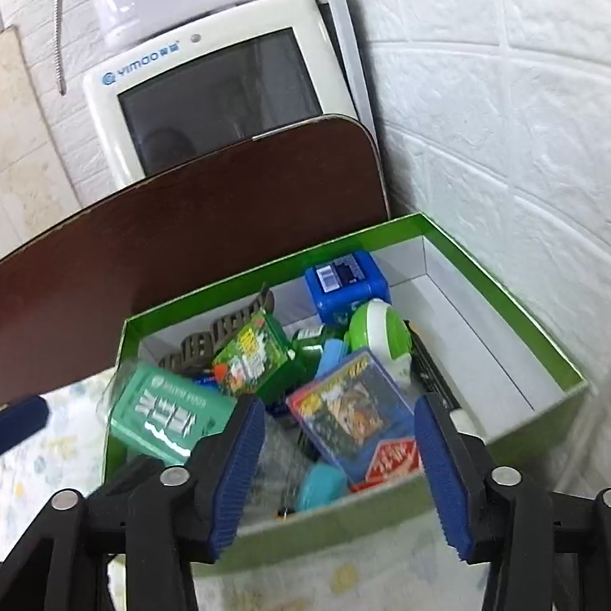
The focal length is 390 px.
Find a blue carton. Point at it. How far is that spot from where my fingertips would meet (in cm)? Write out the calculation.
Where the fingertips would meet: pixel (343, 407), depth ≈ 12.9 cm
Blue carton: pixel (344, 282), depth ≈ 28.3 cm
Ahead = object depth - fingertip depth = 28.3 - 12.9 = 15.4 cm
Right of the fingertips ≈ 0.2 cm
Down from the fingertips ≈ -5.0 cm
Total distance = √(ahead² + right² + down²) = √(15.4² + 0.2² + (-5.0)²) = 16.2 cm
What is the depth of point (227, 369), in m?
0.259
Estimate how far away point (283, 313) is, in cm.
33.0
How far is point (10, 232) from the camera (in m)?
0.633
